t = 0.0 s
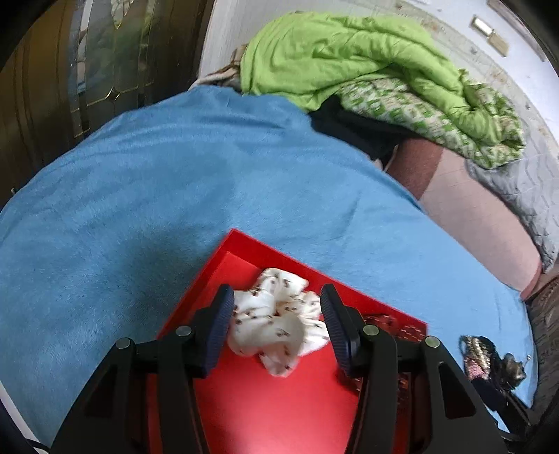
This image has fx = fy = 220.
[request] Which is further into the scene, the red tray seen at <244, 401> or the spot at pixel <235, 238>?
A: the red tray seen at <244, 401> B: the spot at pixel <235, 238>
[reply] B
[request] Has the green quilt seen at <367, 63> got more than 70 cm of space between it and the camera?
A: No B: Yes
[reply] A
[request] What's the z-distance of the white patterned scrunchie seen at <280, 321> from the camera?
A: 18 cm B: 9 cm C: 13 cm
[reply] C
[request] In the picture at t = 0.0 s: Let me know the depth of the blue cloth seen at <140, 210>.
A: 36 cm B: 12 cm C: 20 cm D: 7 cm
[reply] C
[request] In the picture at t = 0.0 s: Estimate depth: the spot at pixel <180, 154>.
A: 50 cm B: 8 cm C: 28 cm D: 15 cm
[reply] C
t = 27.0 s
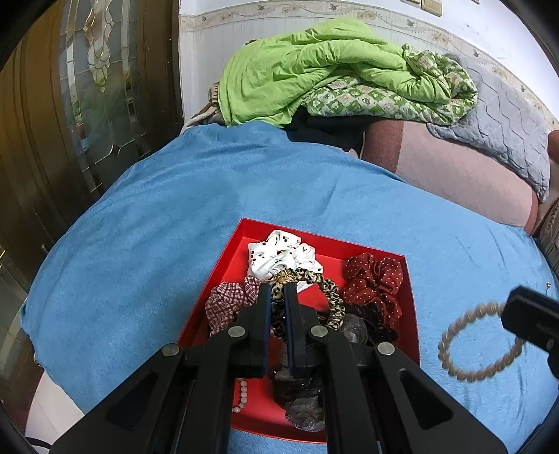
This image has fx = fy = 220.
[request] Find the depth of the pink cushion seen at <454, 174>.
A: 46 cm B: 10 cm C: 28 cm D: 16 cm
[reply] A
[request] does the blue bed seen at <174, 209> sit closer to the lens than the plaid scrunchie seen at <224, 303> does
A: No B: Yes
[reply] A
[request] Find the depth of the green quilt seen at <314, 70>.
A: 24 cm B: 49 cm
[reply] B
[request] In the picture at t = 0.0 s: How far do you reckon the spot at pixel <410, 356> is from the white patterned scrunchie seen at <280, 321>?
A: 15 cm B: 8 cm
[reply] B
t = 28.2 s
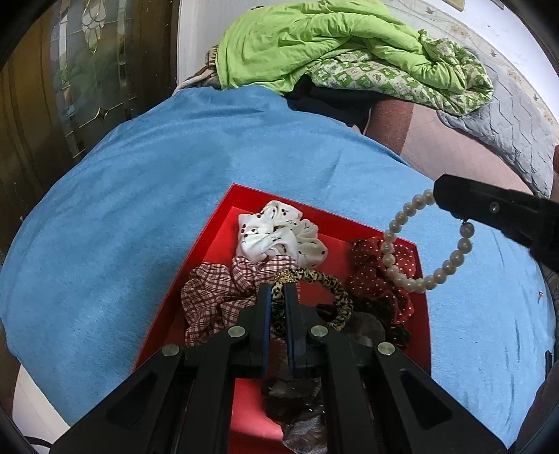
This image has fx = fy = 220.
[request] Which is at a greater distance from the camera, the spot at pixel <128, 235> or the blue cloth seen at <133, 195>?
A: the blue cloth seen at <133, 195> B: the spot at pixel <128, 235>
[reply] A
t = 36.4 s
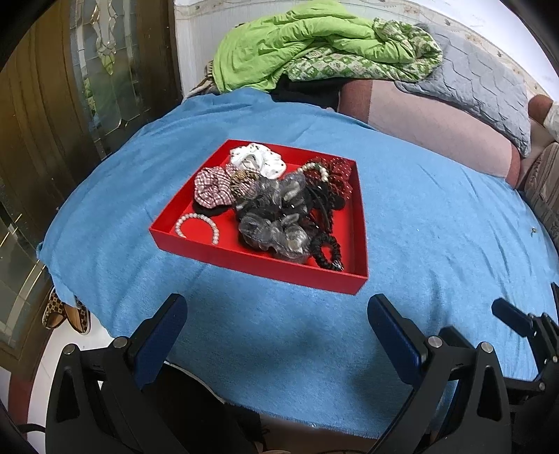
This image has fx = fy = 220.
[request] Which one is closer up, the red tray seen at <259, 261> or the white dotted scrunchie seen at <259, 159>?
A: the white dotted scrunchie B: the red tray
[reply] B
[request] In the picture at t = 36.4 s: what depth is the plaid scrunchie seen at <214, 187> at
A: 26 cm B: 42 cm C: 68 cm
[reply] A
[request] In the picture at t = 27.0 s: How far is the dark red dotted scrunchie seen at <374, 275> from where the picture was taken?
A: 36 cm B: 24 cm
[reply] B
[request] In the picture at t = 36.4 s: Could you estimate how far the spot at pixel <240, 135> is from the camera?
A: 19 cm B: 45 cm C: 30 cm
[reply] B
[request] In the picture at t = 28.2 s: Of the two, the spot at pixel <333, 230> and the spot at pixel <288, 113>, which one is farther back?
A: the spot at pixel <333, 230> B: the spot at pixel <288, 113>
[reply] B
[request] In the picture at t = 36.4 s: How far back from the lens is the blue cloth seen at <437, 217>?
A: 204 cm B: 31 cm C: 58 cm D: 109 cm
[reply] B
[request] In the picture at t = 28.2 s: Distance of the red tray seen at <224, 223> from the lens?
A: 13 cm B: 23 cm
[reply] B
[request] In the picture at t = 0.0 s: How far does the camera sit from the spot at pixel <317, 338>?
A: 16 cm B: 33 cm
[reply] A
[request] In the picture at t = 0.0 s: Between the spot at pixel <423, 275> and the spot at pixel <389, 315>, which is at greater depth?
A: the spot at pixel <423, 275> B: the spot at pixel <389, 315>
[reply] A
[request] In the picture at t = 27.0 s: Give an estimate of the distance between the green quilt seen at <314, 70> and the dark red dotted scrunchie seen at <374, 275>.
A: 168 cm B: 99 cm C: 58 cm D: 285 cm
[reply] C
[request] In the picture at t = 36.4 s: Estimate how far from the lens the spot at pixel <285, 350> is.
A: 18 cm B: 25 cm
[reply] A
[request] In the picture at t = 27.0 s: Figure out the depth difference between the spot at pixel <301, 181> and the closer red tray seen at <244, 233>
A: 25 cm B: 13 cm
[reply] B
